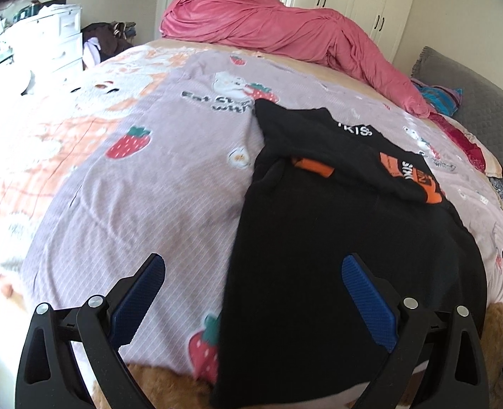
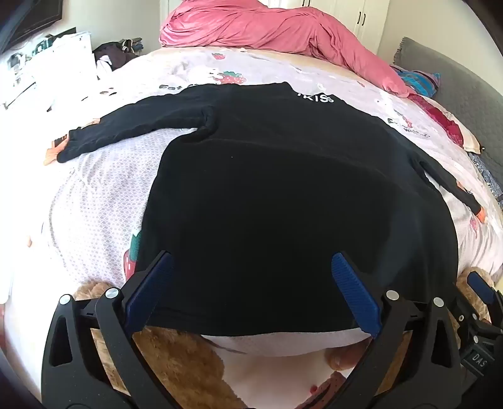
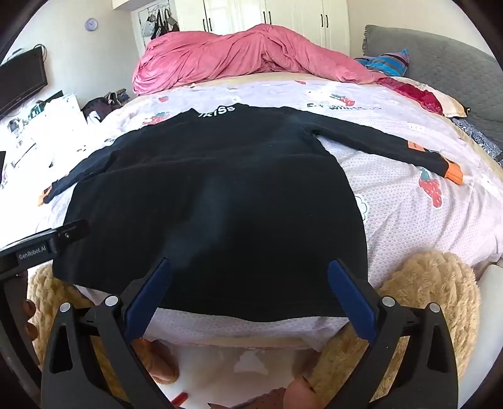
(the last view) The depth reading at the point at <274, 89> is 58.3 centimeters.
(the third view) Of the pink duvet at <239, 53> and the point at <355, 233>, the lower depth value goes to the point at <355, 233>.
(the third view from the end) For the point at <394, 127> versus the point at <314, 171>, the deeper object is the point at <394, 127>.
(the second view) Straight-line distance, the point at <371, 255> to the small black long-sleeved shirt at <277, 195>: 11.4 centimeters.
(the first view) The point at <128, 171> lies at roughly 20.6 centimeters from the camera.
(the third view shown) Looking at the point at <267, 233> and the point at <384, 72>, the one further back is the point at <384, 72>.
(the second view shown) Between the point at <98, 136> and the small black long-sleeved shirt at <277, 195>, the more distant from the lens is the point at <98, 136>.
